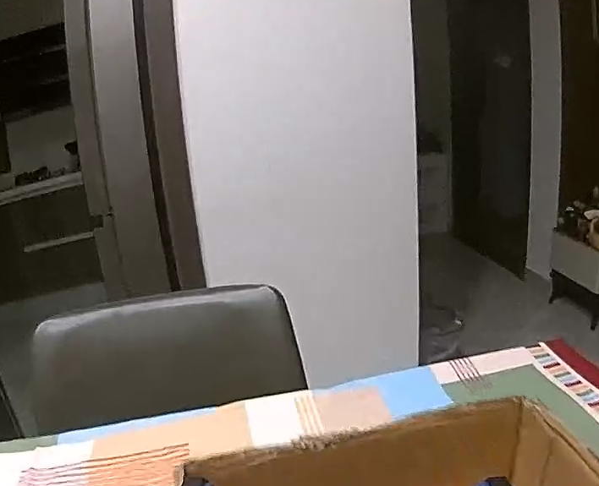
- Can you see an open cardboard box? Return a boolean.
- true
